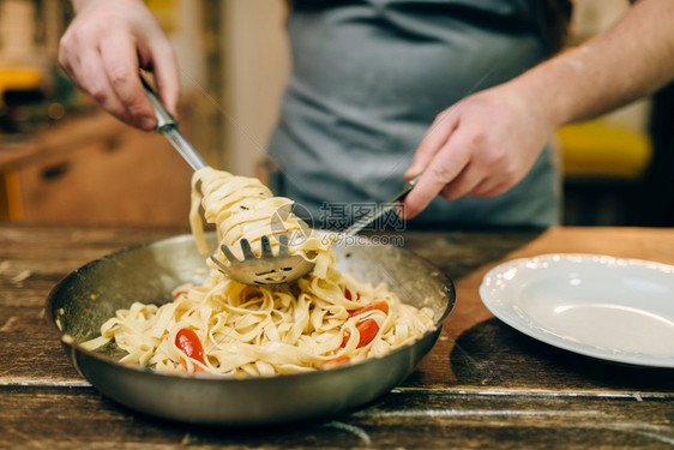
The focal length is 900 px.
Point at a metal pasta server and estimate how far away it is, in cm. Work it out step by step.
Pixel: (268, 258)
Edge pixels: (140, 78), (313, 265)
Size in pixels = √((313 − 140)² + (265 − 78)²) = 255 px
Actual size ≈ 18.8 cm
Depth = focal length × actual size / size in pixels = 900 × 18.8 / 255 = 66.4 cm
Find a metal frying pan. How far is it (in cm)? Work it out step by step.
Pixel: (234, 394)
Edge pixels: (50, 322), (432, 340)
Size in pixels = √((432 − 50)² + (340 − 322)²) = 382 px
Actual size ≈ 24.0 cm
Depth = focal length × actual size / size in pixels = 900 × 24.0 / 382 = 56.5 cm
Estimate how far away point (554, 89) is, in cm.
78.1
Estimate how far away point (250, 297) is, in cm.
72.2
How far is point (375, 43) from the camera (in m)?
0.96
